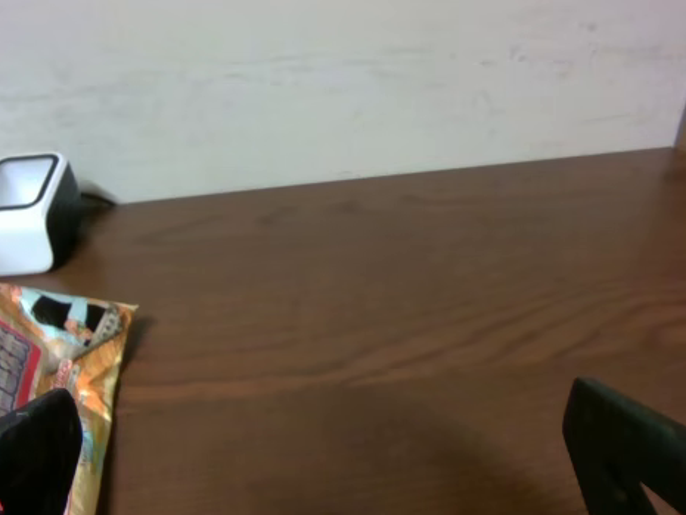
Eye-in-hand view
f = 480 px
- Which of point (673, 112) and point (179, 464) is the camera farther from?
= point (673, 112)
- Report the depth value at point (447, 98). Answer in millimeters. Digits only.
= 590
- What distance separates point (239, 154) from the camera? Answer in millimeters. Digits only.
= 583
